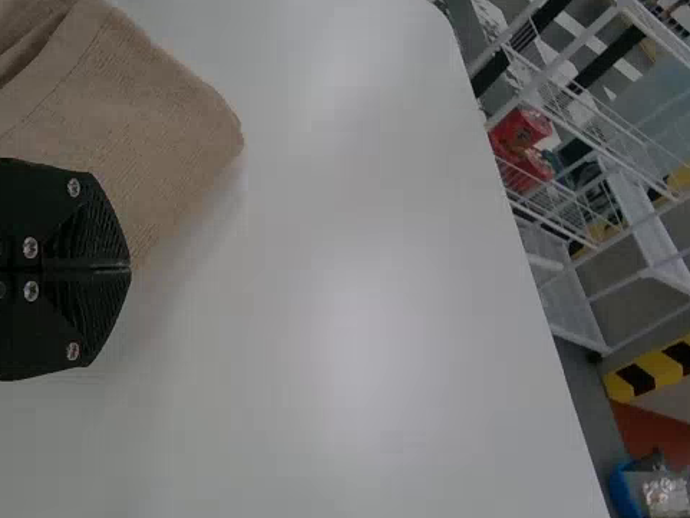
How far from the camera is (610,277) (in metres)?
2.240

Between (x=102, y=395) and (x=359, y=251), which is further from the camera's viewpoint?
(x=359, y=251)

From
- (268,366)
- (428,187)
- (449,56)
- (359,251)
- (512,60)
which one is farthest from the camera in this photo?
(512,60)

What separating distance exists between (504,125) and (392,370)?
1.325 m

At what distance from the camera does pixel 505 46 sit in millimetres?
1545

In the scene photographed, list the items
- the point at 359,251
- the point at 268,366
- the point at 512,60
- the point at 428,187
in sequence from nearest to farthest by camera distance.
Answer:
the point at 268,366
the point at 359,251
the point at 428,187
the point at 512,60

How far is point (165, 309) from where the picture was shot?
303 millimetres

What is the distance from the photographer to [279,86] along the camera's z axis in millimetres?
490

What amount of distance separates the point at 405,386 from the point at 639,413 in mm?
2205

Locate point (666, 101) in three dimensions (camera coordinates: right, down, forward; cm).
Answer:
(122.6, -60.5, 221.1)

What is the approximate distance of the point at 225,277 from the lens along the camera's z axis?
0.339 meters

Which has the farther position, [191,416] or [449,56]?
[449,56]

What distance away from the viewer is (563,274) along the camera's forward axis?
2.022m

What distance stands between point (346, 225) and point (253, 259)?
0.326ft

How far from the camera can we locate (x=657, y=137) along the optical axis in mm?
2096

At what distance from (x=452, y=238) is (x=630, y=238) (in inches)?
77.15

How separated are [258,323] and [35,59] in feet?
0.654

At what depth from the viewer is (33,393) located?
24.0 centimetres

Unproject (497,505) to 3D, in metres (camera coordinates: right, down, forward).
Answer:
(0.096, 0.157, 0.360)

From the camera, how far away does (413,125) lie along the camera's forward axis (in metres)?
0.594

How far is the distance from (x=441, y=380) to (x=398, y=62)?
413 millimetres

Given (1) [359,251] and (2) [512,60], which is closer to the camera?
(1) [359,251]

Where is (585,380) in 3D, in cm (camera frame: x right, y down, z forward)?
(88.8, 45.2, 211.8)
